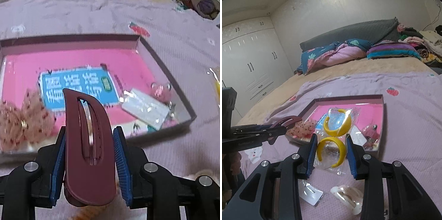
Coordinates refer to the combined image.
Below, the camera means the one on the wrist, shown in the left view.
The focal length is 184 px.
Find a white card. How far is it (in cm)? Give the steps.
Position in the image: (146, 107)
Opposite edges: (137, 118), (150, 96)
Span in pixels = √((150 - 137)² + (118 - 96)²) = 26 px
Physical span ≈ 4.1 cm
Distance = focal length × physical span / span in pixels = 184 × 4.1 / 26 = 29.0 cm
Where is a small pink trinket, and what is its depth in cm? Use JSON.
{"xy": [158, 89], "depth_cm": 28.7}
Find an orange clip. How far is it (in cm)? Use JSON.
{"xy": [87, 219], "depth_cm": 16.8}
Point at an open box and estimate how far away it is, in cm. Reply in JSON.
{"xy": [165, 68], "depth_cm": 32.6}
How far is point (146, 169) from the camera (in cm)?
7.6
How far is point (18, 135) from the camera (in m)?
0.20
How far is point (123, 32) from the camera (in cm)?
44.6
